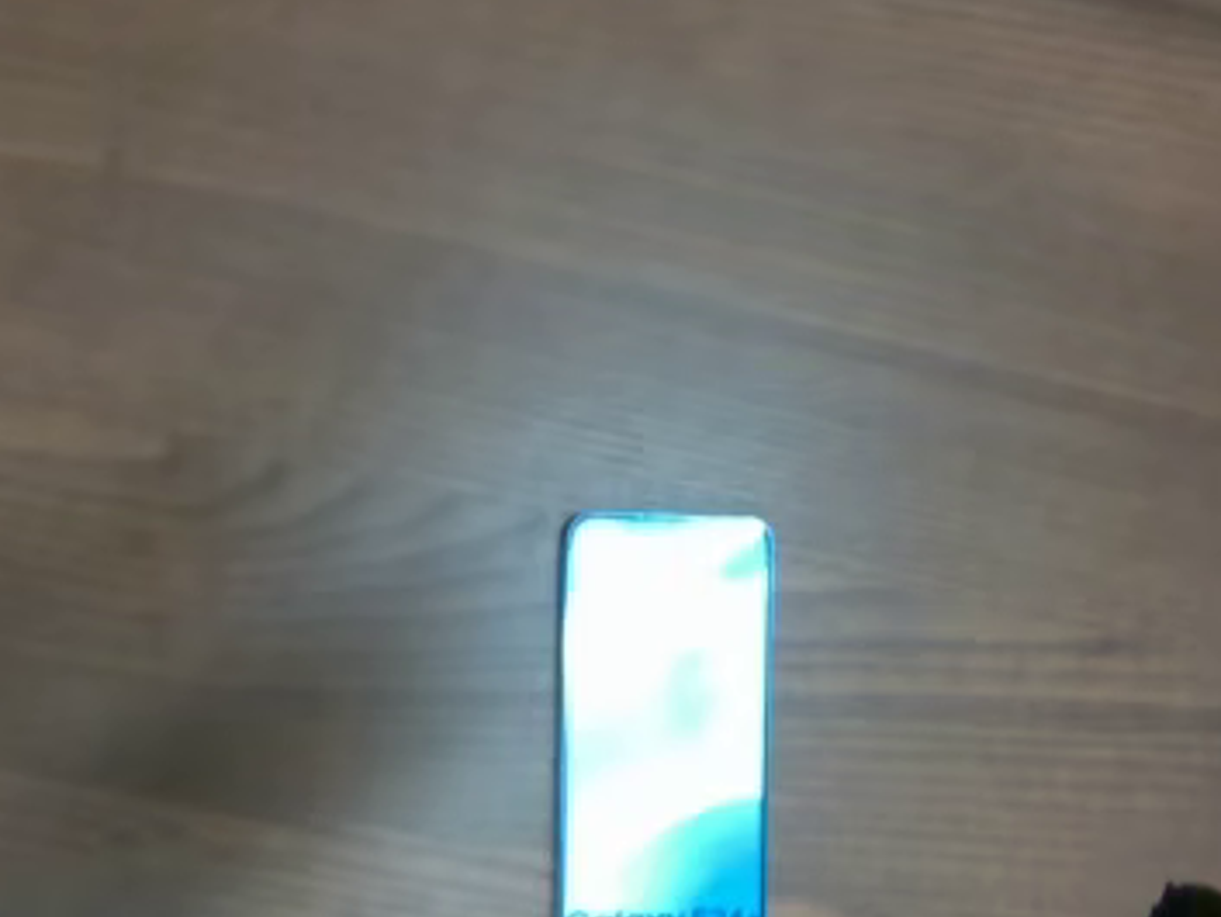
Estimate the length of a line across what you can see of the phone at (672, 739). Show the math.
Physical span ≈ 7.5 cm
Opposite edges: (558, 737), (765, 741)
Span in the image = √((765 − 558)² + (741 − 737)²) = 207 px
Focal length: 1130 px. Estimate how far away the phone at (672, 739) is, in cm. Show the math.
Depth = focal length × physical span ÷ span in the image = 1130 × 7.5 ÷ 207 = 40.9 cm
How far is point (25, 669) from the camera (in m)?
0.376
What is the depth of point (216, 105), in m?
0.392
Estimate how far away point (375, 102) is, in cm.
40.0
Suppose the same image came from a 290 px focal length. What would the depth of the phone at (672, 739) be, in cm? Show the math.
Depth = focal length × physical span ÷ span in the image = 290 × 7.5 ÷ 207 = 10.5 cm
